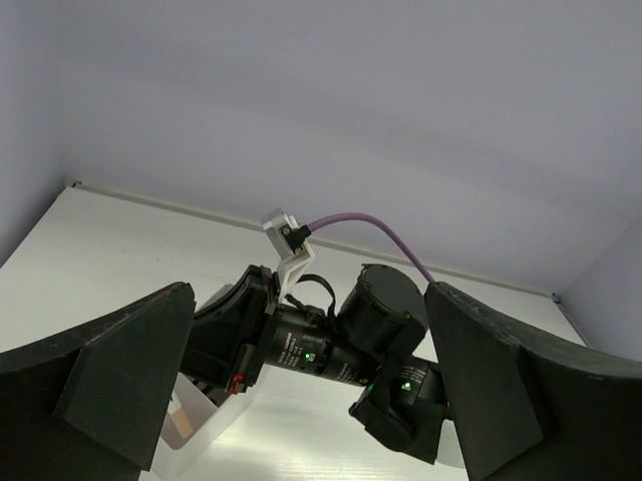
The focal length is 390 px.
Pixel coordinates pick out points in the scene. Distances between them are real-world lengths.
The distance from the spot at (127, 368) to the spot at (128, 450) is 0.022 m.
The spot at (172, 208) has a depth from the camera of 0.749 m.
In this photo, of the spot at (610, 335) and the spot at (125, 417), the one closer to the camera is the spot at (125, 417).
The spot at (172, 208) and the spot at (217, 462) are 0.481 m apart.
In the comparison between the spot at (127, 368) and the spot at (217, 462), the closer to the camera is the spot at (127, 368).
Between the spot at (128, 450) and the spot at (590, 118), the one closer to the camera is the spot at (128, 450).
